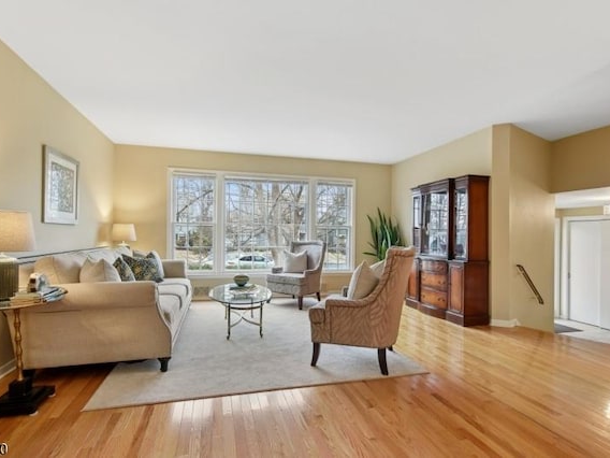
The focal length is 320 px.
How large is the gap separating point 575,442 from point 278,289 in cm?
367

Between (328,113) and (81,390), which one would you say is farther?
(328,113)

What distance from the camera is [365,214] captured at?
6.40 m

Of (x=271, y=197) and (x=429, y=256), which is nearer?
(x=429, y=256)

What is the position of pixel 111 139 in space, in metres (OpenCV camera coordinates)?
(-3.03, -1.40, 4.85)

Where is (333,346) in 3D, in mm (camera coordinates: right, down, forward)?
(285, 1200, 3252)

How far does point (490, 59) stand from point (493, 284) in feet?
9.22

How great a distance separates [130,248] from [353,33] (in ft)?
14.6

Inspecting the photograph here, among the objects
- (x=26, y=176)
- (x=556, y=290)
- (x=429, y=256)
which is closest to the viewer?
(x=26, y=176)

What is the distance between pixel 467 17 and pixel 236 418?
306 centimetres

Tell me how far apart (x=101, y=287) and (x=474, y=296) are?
13.8 feet

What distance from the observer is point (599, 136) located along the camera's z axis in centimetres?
429

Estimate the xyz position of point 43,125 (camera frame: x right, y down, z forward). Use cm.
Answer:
(-252, -100, 296)

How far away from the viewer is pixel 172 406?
211cm

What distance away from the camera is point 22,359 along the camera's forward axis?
2132mm

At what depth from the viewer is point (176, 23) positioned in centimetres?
220

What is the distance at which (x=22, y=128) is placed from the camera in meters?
2.63

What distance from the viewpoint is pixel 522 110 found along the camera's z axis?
3792 mm

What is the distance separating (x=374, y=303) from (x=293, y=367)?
89cm

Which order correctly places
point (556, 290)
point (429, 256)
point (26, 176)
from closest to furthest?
point (26, 176) < point (429, 256) < point (556, 290)

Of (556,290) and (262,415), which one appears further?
(556,290)

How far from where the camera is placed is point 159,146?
528cm

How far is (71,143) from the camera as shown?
140 inches
